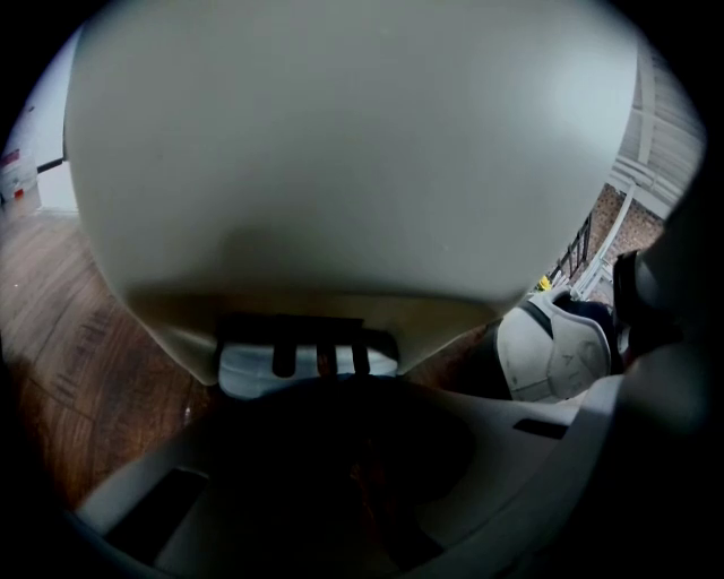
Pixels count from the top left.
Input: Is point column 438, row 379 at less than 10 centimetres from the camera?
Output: No.
